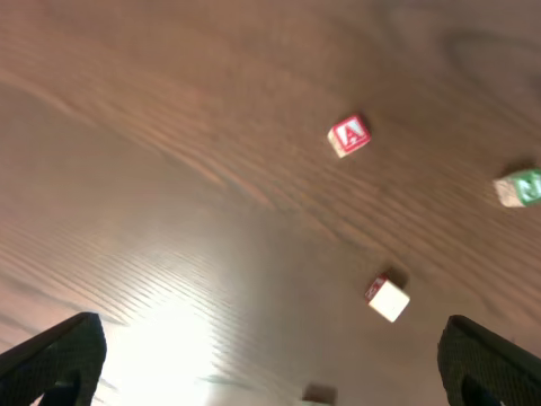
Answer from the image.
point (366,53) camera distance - 403 millimeters
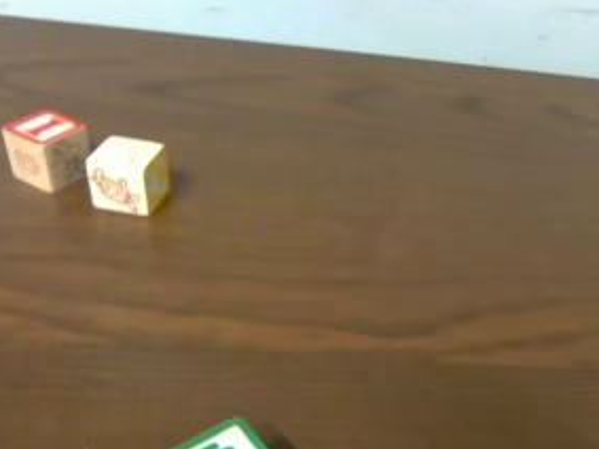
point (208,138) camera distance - 455 millimeters
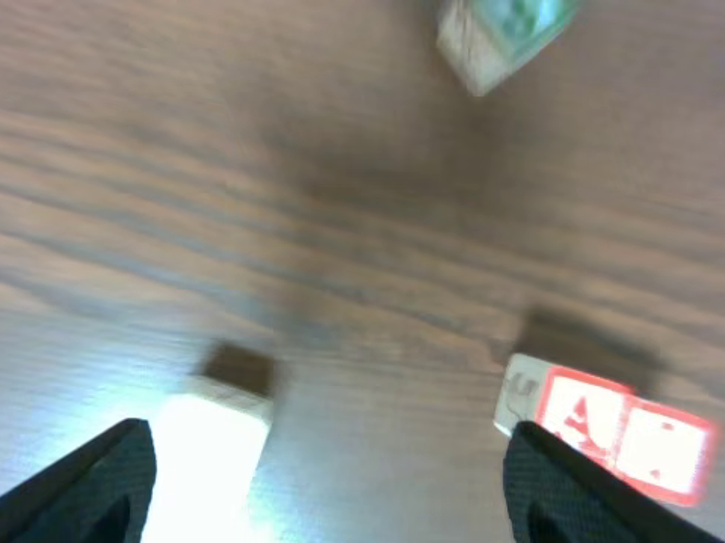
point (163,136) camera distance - 177 millimeters
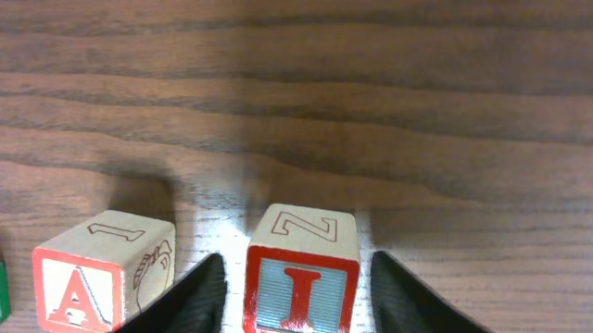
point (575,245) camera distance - 97 millimeters
